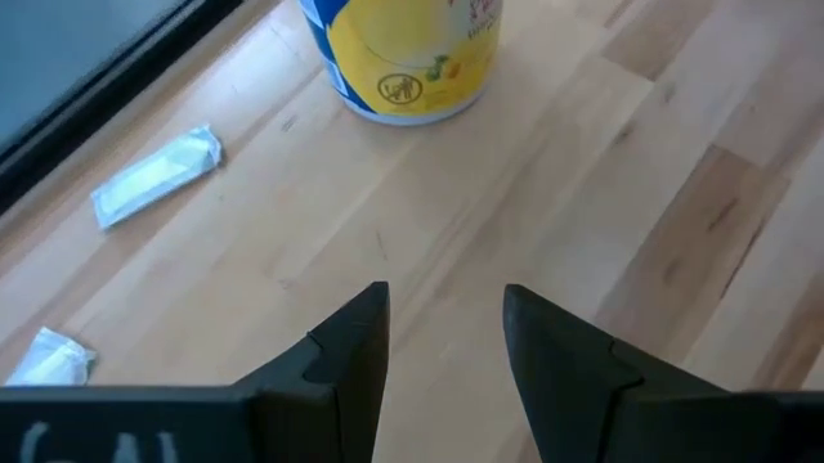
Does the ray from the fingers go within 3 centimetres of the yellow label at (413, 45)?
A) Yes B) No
B) No
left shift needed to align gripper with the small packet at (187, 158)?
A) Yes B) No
A) Yes
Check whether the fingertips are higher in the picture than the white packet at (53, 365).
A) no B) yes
B) yes
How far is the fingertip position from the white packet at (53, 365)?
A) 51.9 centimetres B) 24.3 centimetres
B) 24.3 centimetres
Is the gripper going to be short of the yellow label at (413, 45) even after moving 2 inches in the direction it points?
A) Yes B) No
A) Yes
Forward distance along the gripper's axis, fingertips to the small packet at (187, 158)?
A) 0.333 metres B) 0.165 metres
B) 0.165 metres
